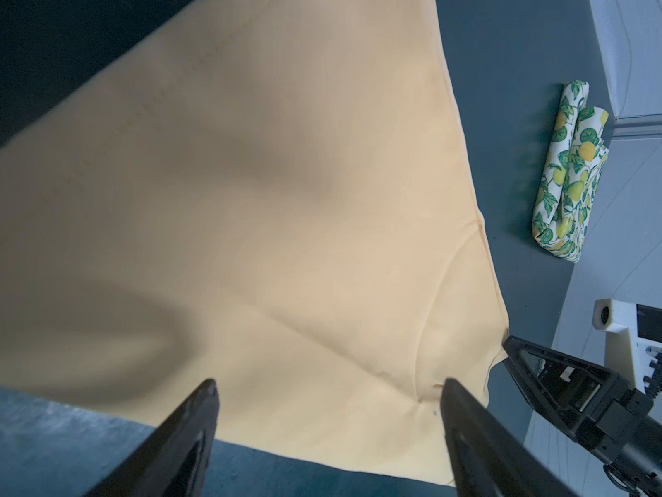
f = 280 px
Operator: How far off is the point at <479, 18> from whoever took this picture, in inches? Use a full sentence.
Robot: The camera is separated from the point at <479, 18> by 8.2 in.
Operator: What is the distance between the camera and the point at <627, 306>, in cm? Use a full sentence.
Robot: Measured from the camera, the point at <627, 306> is 27.2 cm away.
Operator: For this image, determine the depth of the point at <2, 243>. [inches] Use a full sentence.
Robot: The range from the camera to the point at <2, 243> is 3.3 in.
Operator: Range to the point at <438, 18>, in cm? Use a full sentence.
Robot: The estimated depth of the point at <438, 18> from the camera is 17.7 cm.
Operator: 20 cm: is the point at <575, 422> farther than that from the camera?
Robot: Yes.
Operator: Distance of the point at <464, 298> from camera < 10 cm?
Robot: No.
